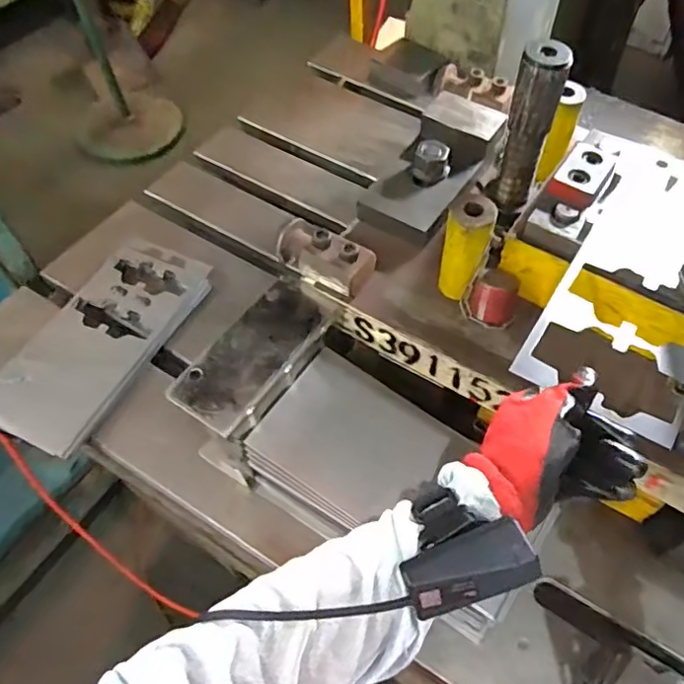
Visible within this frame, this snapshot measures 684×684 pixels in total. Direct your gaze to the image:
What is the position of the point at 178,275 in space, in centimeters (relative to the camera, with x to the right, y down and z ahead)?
(-19.8, -7.9, 74.2)

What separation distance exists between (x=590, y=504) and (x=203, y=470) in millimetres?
491

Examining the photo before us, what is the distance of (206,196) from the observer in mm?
830

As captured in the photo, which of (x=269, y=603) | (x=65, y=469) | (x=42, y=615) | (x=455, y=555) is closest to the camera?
(x=455, y=555)

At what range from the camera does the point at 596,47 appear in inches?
73.21

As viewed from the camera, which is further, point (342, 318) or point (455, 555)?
point (342, 318)

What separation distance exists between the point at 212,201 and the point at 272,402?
1.357ft

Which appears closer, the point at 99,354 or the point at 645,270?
the point at 645,270

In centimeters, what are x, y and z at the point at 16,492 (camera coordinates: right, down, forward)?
(-69.7, 32.9, 129.5)

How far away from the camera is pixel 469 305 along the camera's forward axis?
0.53m

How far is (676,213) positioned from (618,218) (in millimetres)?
53

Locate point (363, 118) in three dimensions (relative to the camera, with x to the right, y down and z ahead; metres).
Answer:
(0.039, -0.347, 0.934)

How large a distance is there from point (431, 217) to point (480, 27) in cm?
51.4

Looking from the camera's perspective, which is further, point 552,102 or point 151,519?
point 151,519

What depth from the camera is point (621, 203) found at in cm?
49.7

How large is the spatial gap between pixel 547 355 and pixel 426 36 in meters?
0.70

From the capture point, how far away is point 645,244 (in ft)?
1.53

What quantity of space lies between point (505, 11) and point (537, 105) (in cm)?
50.7

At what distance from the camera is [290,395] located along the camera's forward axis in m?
0.53

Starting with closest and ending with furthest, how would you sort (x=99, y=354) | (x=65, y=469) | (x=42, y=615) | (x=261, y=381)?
(x=261, y=381) < (x=99, y=354) < (x=65, y=469) < (x=42, y=615)

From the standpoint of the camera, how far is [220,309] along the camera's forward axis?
0.75 meters

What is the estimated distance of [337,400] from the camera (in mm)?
531

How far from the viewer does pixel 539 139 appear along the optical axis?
50.5 centimetres
